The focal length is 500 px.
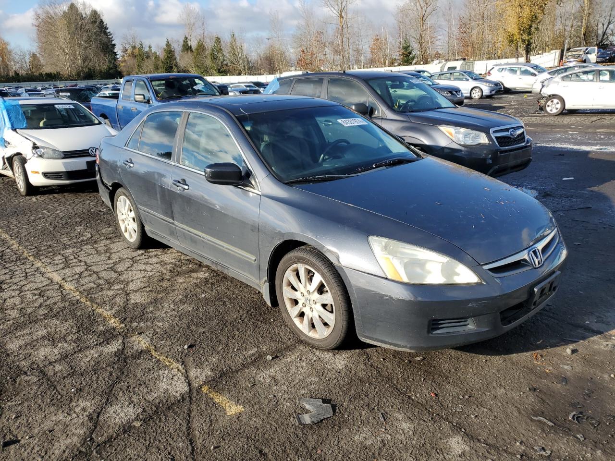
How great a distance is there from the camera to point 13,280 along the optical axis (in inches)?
191

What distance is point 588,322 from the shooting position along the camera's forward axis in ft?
11.9

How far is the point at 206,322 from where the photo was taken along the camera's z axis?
3.91 metres

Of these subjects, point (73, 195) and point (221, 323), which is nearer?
point (221, 323)

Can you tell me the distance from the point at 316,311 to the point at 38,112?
26.9ft

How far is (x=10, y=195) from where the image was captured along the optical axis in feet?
28.6

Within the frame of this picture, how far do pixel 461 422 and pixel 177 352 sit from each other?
192 centimetres

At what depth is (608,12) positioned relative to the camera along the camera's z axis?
2608 inches

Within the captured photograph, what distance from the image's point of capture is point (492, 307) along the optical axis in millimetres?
2889

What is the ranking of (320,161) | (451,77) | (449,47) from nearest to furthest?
(320,161) < (451,77) < (449,47)

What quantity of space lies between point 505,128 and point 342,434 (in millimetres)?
5668

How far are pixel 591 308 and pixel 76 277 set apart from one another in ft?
14.9

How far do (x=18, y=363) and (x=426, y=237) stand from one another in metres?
2.83

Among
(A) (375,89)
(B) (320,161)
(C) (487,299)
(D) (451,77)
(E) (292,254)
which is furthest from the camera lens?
(D) (451,77)

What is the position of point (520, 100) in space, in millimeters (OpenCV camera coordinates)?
(10366, -6322, 24547)

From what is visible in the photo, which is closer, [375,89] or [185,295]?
[185,295]

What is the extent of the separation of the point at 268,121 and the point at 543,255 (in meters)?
2.33

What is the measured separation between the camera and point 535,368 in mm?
3125

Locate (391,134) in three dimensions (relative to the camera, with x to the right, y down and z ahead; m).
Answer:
(0.80, -0.92, 4.80)

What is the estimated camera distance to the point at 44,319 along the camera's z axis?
405 cm

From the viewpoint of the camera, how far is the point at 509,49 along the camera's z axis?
54.3 metres

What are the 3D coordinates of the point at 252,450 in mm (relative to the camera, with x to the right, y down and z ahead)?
(-275, 1108, 2543)

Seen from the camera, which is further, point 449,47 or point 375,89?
point 449,47
